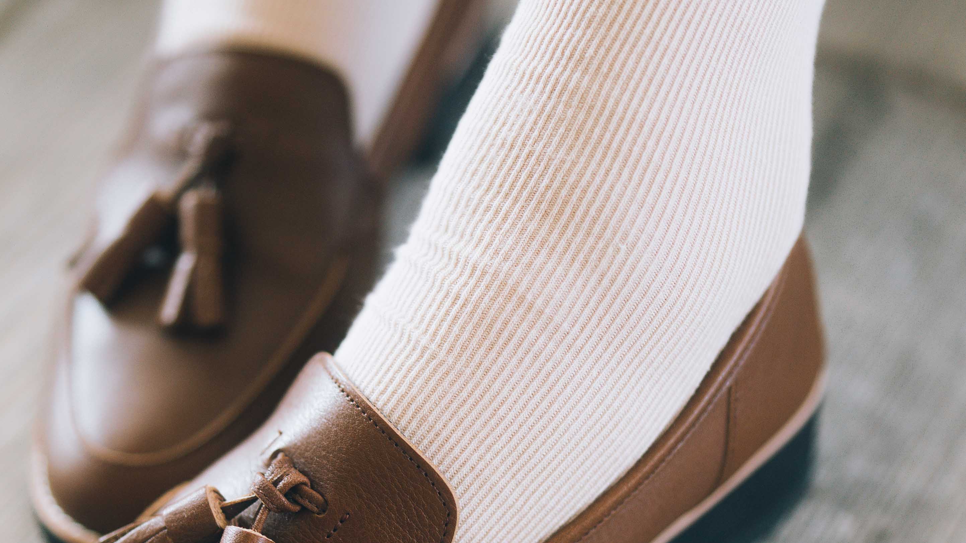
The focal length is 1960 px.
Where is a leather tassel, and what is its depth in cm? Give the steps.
Location: (157, 212)
Endpoints: (93, 295), (227, 121)
Size in the image = sqrt((227 - 93)^2 + (295 - 121)^2) = 220 px
True size ≈ 5.8 cm
Depth = focal length * true size / size in the image = 1960 * 5.8 / 220 = 51.7 cm
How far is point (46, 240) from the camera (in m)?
0.61
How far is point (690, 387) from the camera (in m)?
0.46
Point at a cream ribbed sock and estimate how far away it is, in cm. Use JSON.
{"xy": [631, 112], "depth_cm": 43.6}
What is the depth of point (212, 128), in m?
0.53
